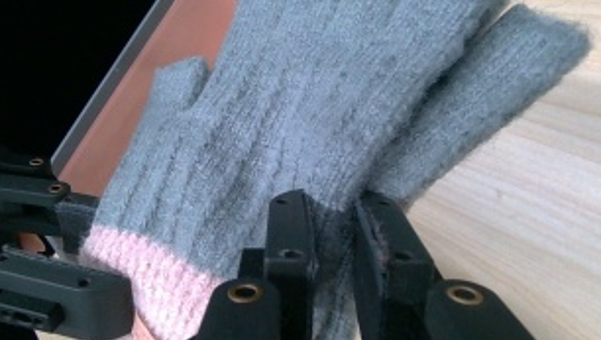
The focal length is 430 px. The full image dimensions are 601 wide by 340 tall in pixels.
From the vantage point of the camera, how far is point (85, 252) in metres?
0.137

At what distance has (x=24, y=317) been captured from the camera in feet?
0.404

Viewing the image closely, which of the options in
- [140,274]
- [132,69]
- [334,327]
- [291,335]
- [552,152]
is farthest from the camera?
[132,69]

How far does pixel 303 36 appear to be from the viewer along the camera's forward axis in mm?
126

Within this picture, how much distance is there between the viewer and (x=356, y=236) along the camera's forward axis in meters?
0.089

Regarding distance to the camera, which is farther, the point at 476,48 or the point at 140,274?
the point at 140,274

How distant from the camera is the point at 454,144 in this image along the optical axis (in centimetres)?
9.0

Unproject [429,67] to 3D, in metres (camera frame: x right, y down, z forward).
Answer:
(0.027, -0.022, 0.092)

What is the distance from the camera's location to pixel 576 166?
23.2 centimetres

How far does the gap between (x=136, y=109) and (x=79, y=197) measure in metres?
0.234

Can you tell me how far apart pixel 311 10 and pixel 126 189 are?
0.262ft

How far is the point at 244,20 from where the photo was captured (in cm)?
15.9

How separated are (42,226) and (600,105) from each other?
0.282m

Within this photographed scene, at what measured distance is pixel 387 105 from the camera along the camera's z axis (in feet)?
0.303

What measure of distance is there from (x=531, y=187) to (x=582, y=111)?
0.052 meters

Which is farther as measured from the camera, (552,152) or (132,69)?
(132,69)

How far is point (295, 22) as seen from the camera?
0.132 meters

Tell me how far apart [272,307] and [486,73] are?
0.212 ft

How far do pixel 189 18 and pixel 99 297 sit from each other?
0.315 m

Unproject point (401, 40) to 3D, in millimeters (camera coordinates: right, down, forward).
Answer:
(23, -29, 98)

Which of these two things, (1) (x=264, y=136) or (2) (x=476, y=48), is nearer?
(2) (x=476, y=48)

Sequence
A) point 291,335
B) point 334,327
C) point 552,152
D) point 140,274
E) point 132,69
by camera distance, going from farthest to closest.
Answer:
point 132,69
point 552,152
point 140,274
point 334,327
point 291,335

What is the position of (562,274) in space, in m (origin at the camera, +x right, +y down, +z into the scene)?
(0.130, 0.052, 0.213)
